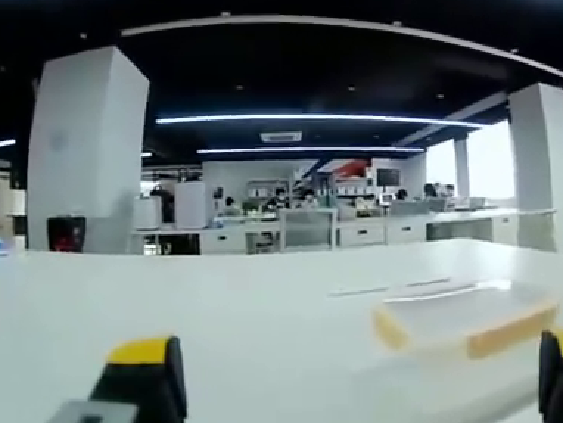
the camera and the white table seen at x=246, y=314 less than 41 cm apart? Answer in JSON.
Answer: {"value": false}
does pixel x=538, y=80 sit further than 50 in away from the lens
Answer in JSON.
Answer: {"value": true}
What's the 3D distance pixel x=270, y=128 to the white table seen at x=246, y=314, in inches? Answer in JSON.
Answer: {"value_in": 206.1}
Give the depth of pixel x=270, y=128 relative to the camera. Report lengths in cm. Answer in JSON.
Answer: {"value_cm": 551.1}
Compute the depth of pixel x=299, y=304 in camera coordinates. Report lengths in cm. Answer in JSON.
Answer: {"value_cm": 59.1}
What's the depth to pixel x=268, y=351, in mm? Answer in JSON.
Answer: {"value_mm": 394}
